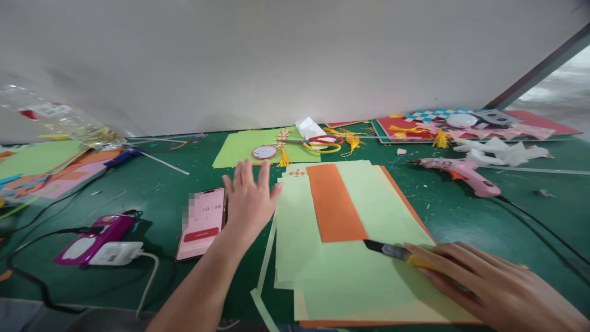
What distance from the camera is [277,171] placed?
0.364 metres

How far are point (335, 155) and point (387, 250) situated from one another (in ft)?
0.878

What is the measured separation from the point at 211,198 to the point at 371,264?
327 millimetres

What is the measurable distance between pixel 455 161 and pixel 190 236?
0.555 m

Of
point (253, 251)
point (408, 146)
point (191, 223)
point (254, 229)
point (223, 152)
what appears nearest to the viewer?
point (254, 229)

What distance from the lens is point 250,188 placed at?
0.233 m

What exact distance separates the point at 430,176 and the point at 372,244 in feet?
0.769

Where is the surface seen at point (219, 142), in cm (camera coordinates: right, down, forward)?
(-25.6, -10.8, 49.3)

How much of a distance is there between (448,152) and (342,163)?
0.264 metres

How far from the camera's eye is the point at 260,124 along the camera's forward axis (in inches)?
21.28

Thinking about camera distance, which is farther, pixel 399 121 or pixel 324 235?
pixel 399 121

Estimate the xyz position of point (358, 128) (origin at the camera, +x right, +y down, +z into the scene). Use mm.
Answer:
(213, -165, 470)

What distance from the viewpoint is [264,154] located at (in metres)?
0.413

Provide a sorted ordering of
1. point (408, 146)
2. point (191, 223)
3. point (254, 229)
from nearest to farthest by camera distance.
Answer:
point (254, 229)
point (191, 223)
point (408, 146)

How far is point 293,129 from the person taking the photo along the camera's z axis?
50.7 centimetres

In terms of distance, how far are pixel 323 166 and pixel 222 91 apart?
58.5cm

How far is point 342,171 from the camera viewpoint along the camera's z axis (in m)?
0.337

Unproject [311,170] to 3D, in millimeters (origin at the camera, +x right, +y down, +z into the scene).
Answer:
(44, 14, 351)

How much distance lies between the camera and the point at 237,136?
512 millimetres

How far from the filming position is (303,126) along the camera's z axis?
44.1 cm

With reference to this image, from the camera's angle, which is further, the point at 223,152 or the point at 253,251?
the point at 223,152

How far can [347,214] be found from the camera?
26.1cm

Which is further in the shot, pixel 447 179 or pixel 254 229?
pixel 447 179
